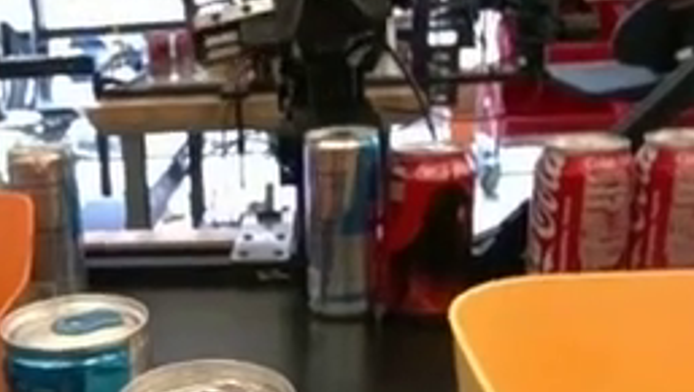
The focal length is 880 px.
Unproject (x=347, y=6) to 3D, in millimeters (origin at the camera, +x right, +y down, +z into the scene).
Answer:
(-4, -117, 583)

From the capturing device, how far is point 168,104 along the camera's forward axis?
2.078 m

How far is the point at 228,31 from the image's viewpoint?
1.914 ft

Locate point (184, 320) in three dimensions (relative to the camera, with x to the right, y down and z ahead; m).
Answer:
(-0.121, 0.092, 0.643)

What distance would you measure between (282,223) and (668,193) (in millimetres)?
348

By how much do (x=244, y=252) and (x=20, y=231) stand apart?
0.820 feet

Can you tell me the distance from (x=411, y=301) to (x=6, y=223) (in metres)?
0.299

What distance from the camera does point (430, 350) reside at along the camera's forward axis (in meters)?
0.589

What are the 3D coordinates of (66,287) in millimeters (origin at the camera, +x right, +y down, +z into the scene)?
(-215, 69, 647)

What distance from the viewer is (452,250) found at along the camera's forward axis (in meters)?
0.670

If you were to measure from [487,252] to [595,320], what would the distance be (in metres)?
0.371

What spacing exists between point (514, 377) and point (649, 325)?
67 mm

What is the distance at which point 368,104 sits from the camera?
710 millimetres

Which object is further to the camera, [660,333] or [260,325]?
[260,325]

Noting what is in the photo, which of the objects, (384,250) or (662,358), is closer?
(662,358)

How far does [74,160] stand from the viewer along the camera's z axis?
643mm

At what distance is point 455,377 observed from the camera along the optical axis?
546 mm

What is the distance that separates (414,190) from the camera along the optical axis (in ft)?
2.177

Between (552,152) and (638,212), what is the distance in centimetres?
7.3

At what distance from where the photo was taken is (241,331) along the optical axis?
0.623 metres
